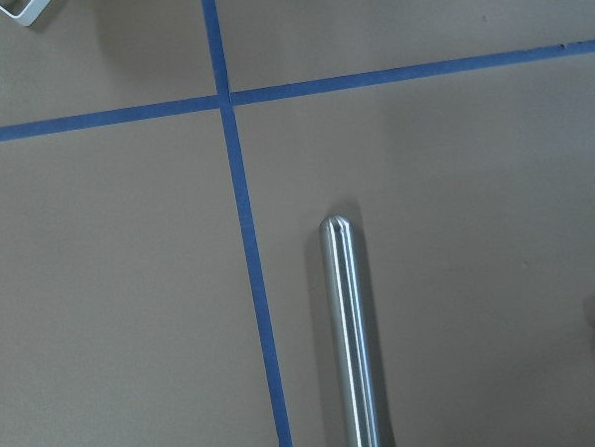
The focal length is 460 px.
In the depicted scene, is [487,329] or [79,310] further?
[487,329]

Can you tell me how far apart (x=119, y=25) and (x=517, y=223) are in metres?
0.33

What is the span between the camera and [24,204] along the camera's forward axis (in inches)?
12.91

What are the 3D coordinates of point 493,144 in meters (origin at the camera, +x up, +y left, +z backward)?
(0.061, -0.151, -0.355)

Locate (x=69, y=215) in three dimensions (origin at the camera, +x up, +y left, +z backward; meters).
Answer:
(0.006, 0.162, -0.330)

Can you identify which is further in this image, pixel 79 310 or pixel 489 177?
pixel 489 177

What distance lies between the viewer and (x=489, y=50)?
354mm

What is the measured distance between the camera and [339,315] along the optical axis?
13.22 inches

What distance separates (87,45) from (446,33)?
26.4cm

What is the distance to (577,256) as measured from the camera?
1.187ft

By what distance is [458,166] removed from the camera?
1.158ft

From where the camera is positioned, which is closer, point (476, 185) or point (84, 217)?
point (84, 217)

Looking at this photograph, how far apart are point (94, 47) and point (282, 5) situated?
5.46 inches

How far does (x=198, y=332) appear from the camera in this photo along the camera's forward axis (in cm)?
33.9

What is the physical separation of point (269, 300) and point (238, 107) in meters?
0.14

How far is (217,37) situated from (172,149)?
0.09 metres

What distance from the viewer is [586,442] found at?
14.37 inches

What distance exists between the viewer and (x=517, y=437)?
1.182 ft

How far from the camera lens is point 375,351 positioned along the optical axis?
35.0cm

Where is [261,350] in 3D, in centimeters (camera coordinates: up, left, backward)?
(-9.4, 2.6, -34.3)

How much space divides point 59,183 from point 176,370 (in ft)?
0.52
